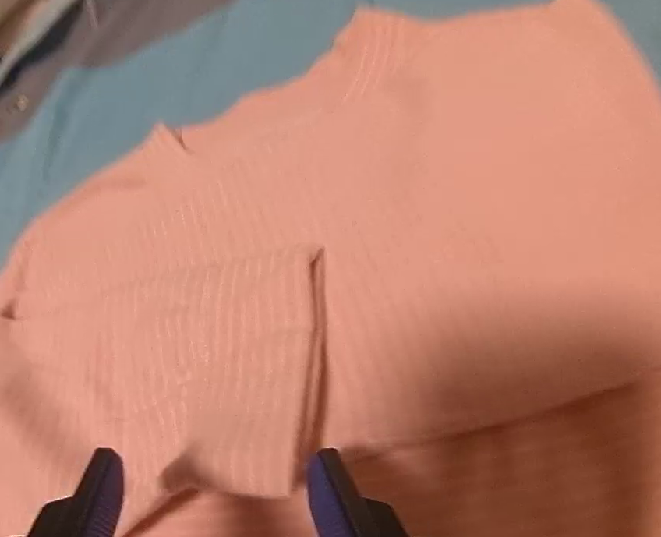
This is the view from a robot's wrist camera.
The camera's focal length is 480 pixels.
I'm trying to figure out if the pink ribbed sweater located at column 491, row 192 or point column 525, row 349 is closer to the camera. Which? Reply in plain English.
=> From the camera's viewpoint, the closer of the pink ribbed sweater located at column 491, row 192 and point column 525, row 349 is point column 525, row 349.
Of the two, point column 415, row 161 and point column 613, row 280, which is closest to the camera? Reply in plain English.
=> Of the two, point column 415, row 161 and point column 613, row 280, the one nearest the camera is point column 613, row 280.
Point column 377, row 466 — depth in millimetres? Reply in plain English.
=> From the lens, point column 377, row 466 is about 129 mm away.
Quick one: point column 88, row 271 nearer the lens than point column 431, row 86? (Y/N)
=> N
Based on this photo, what's the distance between point column 377, row 466 and point column 525, row 349 in millimetres? Reply in plain English.
=> The distance from point column 377, row 466 to point column 525, row 349 is 53 mm.
Where along the depth axis is point column 559, row 104, counting from the camera in millimetres? Reply in plain English.
=> From the lens, point column 559, row 104 is about 149 mm away.
Q: distance between the pink ribbed sweater located at column 491, row 192 and point column 613, row 280 in millimetres? Reply in plain English.
=> The estimated distance from point column 613, row 280 to the pink ribbed sweater located at column 491, row 192 is 46 mm.
